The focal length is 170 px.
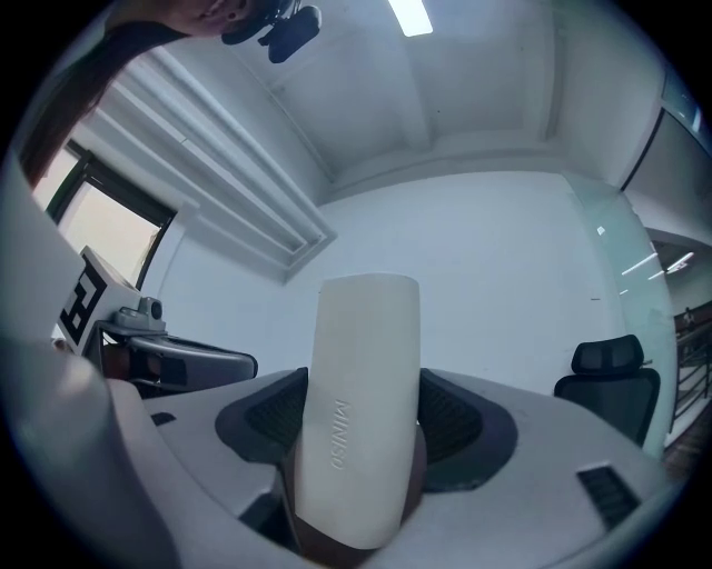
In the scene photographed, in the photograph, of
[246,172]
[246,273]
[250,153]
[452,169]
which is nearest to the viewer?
[250,153]

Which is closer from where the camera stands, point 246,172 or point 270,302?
point 246,172

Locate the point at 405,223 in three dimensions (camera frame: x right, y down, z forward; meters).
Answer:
(0.369, -0.487, 1.239)

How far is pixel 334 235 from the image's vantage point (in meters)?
1.484

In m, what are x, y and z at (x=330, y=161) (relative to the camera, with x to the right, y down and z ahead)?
(-0.387, -1.787, 2.070)

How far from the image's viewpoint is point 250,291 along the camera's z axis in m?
1.311

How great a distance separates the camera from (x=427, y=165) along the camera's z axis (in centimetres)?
158.8

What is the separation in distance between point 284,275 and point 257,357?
2.724 feet

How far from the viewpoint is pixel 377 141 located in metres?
1.776

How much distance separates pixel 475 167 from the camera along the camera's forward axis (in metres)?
1.323

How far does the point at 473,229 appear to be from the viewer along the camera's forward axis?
3.233ft

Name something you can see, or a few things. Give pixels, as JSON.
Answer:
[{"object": "black office chair", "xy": [609, 385]}]

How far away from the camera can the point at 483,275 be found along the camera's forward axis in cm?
87.0

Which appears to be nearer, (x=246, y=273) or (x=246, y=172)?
(x=246, y=172)

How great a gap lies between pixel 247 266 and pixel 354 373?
61.46 inches

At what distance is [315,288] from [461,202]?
1359 millimetres

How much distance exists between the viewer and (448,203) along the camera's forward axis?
1.135 m

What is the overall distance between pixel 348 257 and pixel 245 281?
90.3cm
